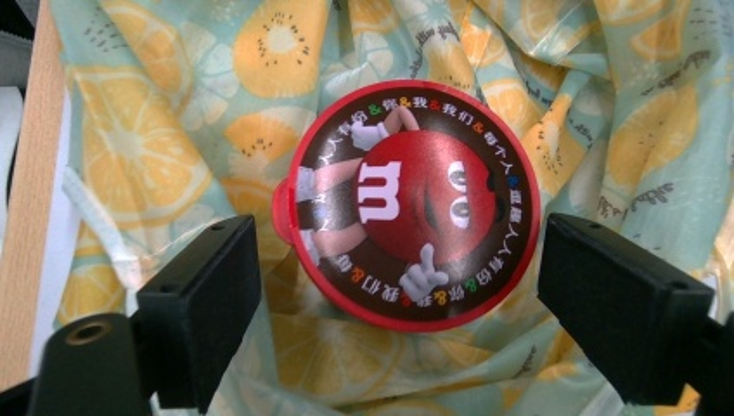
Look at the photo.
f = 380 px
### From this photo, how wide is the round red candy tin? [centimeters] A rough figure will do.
roughly 6 cm

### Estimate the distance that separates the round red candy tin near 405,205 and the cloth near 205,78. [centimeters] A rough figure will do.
roughly 12 cm

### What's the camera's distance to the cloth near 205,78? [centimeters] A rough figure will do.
roughly 16 cm

